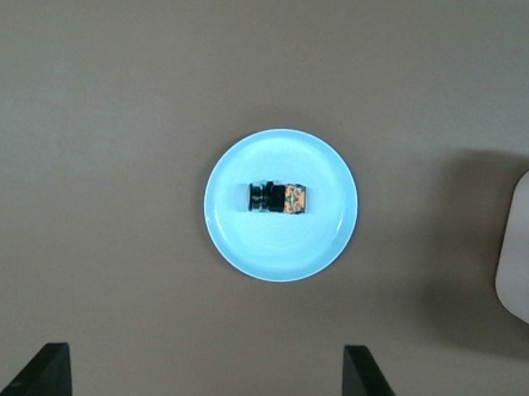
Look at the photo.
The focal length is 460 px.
Taken left-right from the claw, the blue plate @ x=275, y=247 is located 0.059 m to the right.
Measured along the approach axis, the fingertips are short of the blue plate by 0.412 m.
